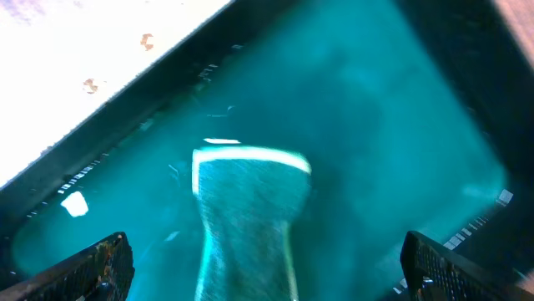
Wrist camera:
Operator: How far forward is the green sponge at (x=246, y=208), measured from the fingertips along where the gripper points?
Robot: 5 centimetres.
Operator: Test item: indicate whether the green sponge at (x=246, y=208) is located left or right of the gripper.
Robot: Left.
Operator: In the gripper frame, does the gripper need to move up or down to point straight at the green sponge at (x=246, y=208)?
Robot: Down.
